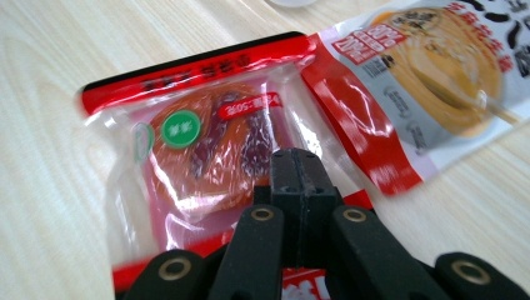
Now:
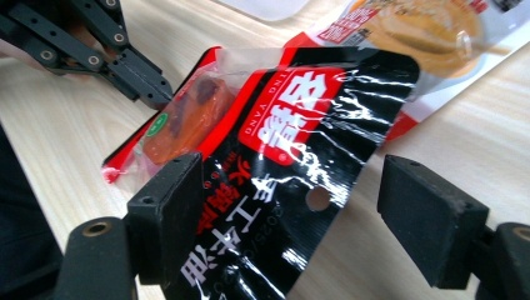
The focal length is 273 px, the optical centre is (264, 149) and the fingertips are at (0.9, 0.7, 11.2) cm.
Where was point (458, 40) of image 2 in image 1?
[477, 97]
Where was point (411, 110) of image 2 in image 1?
[418, 165]
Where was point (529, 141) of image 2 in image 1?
[513, 220]
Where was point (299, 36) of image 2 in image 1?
[312, 37]
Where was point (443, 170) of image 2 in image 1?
[432, 233]
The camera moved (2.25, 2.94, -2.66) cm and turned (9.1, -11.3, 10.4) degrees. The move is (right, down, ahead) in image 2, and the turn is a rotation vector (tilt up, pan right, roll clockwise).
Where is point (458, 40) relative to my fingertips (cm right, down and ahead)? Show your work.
Same point in image 1: (477, 97)
Lens distortion: small
Without the rotation = (477, 97) rotated by (-9.1, 11.3, -10.4) degrees = (559, 86)
Disparity in x = 559 - 458 = 101 px
Pixels from centre = 559 - 264 = 295 px
Depth = (focal length * move right - pixels from centre * move ahead) / disparity = (273 * 2.25 - 295 * (-2.66)) / 101 = (614.25 - (-784.7)) / 101 = 1398.95 / 101 = 13.9 cm
Right of the camera = (x - centre x) * depth / focal length = (458 - 264) * 13.9 / 273 = 9.9 cm
Down from the camera = (y - centre y) * depth / focal length = (40 - 149) * 13.9 / 273 = -5.5 cm
Offset = (right, down, depth) - fingertips = (9.9, -5.5, 13.9) - (0.9, 0.7, 11.2) = (9.0, -6.2, 2.7) cm
If I closed now, would that point be between the fingertips? no
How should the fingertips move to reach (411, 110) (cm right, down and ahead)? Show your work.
Same point in image 1: (418, 165)
Lens distortion: small
Without the rotation = (418, 165) rotated by (-9.1, 11.3, -10.4) degrees = (507, 176)
Disparity in x = 507 - 411 = 96 px
Pixels from centre = 507 - 264 = 243 px
Depth = (focal length * move right - pixels from centre * move ahead) / disparity = (273 * 2.25 - 243 * (-2.66)) / 96 = (614.25 - (-646.38)) / 96 = 1260.63 / 96 = 13.1 cm
Right of the camera = (x - centre x) * depth / focal length = (411 - 264) * 13.1 / 273 = 7.1 cm
Down from the camera = (y - centre y) * depth / focal length = (110 - 149) * 13.1 / 273 = -1.9 cm
Offset = (right, down, depth) - fingertips = (7.1, -1.9, 13.1) - (0.9, 0.7, 11.2) = (6.2, -2.6, 1.9) cm
If I closed now, would that point be between the fingertips? no
